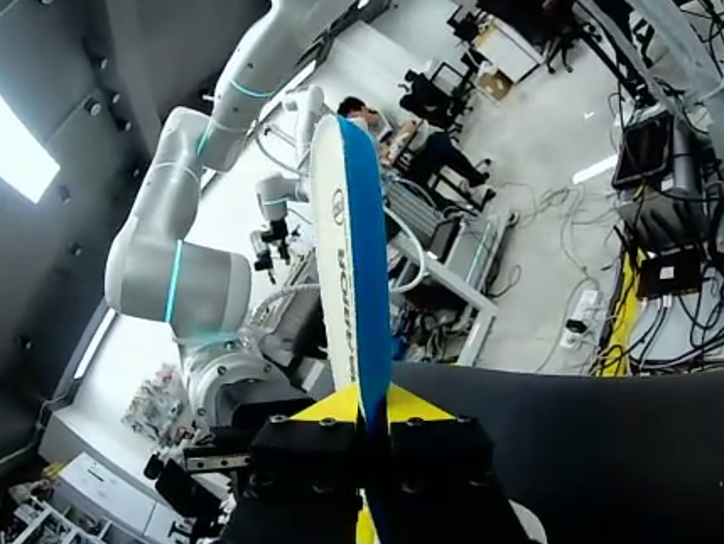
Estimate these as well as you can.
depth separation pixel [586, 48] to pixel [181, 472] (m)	0.6
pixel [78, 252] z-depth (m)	3.3
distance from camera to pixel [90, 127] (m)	2.5
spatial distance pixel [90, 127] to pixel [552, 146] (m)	3.9
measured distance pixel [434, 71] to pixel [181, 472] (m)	6.1
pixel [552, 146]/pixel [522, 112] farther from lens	pixel [522, 112]
